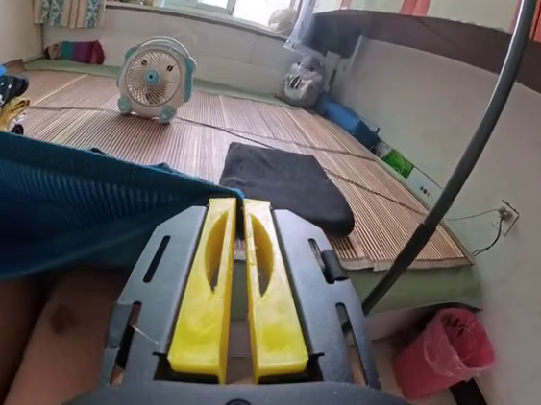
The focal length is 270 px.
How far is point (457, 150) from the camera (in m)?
1.043
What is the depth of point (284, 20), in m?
1.796
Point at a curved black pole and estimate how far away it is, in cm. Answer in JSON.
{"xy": [420, 237], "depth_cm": 35.9}
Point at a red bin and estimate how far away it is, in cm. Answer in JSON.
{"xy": [436, 362], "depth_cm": 70.6}
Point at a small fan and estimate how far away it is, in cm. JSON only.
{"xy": [155, 80], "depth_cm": 92.3}
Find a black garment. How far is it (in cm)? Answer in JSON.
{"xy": [295, 182], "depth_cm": 76.2}
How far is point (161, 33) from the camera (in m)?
1.647
